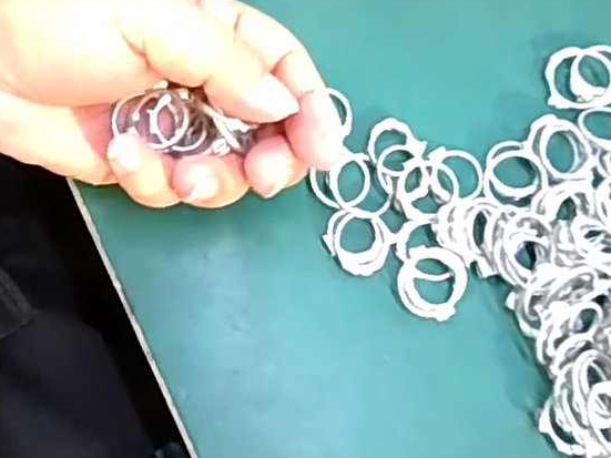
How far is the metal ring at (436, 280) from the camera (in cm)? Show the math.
Endpoints: (436, 246), (437, 321)
True span ~ 2.6 cm
Span in the image = sqrt((437 - 436)**2 + (321 - 246)**2) = 75 px
Focal length ~ 740 px
Distance = focal length * true span / span in the image = 740 * 2.6 / 75 = 25.7 cm
